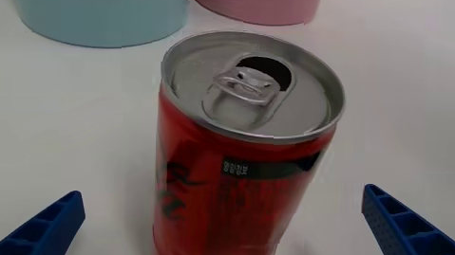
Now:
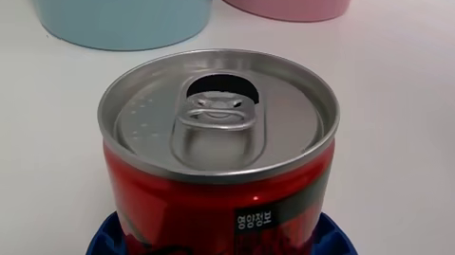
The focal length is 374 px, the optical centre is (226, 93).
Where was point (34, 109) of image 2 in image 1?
[17, 99]
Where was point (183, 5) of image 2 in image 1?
[161, 5]
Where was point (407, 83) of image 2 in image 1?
[367, 81]
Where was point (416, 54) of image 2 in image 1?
[376, 56]
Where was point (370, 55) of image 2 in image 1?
[334, 56]
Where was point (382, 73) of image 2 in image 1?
[344, 72]
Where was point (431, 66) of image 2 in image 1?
[389, 67]
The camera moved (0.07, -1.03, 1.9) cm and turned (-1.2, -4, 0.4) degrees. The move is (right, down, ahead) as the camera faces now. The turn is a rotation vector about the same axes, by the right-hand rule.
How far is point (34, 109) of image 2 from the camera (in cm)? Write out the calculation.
Match in image 1: (17, 99)
Lens distortion: small
Corrected for the turn = (17, 99) rotated by (1.2, 4, -0.4) degrees = (50, 92)
Shift in y = 92 - 109 = -17 px
Pixels from centre = 92 - 93 = -1 px
Depth = (focal length * move down - pixels from centre * move ahead) / shift = (374 * (-1.03) - (-1) * 1.9) / (-17) = (-385.22 - (-1.9)) / (-17) = -383.32 / (-17) = 22.5 cm
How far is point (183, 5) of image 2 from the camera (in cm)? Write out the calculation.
Match in image 1: (161, 5)
Lens distortion: small
Corrected for the turn = (161, 5) rotated by (1.2, 4, -0.4) degrees = (187, -2)
Shift in y = -2 - 5 = -7 px, too small to triangulate
Depth by eye ~ 29.3 cm
